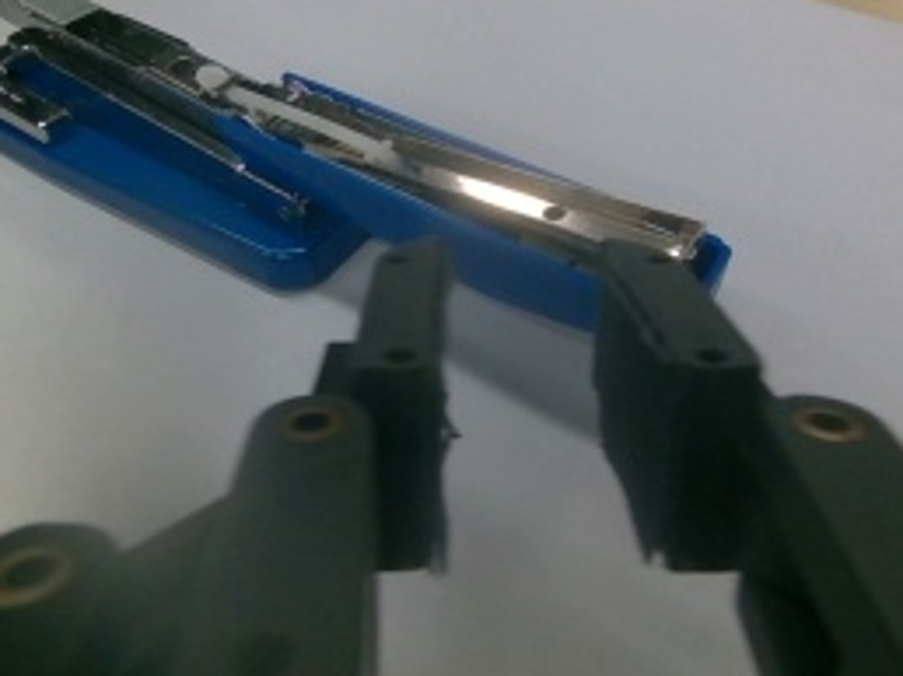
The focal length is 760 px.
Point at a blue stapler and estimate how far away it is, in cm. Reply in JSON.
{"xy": [271, 173], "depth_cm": 17.4}
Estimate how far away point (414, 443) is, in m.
0.076
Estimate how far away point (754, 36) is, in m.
0.266
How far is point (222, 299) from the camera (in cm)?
17.7
